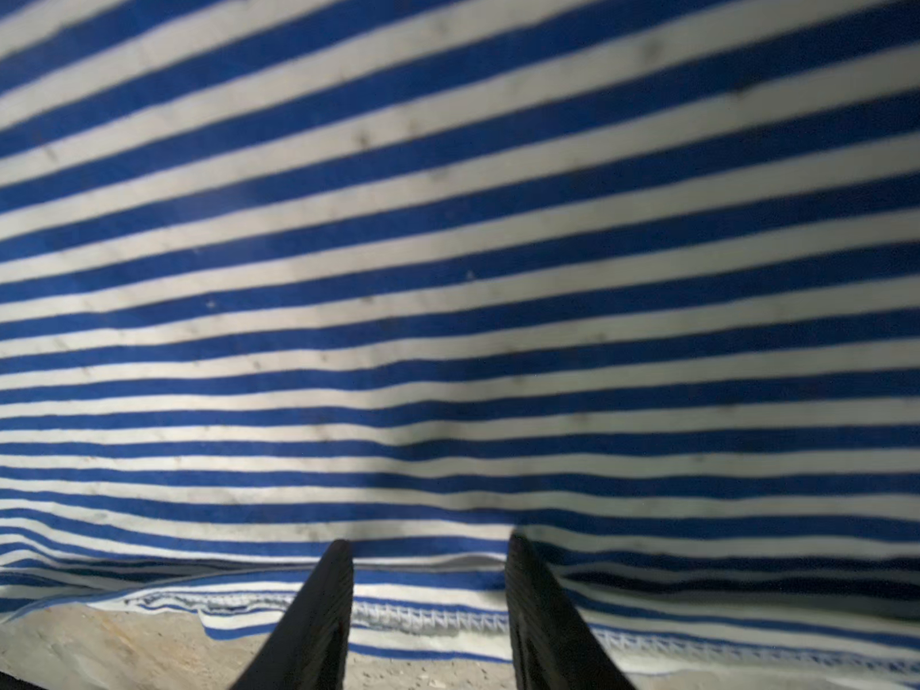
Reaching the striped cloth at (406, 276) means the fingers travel 0.1 inches to the left, 2.5 inches up and 0.4 inches forward.
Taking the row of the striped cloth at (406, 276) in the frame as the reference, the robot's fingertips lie below it.
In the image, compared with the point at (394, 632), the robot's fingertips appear higher.
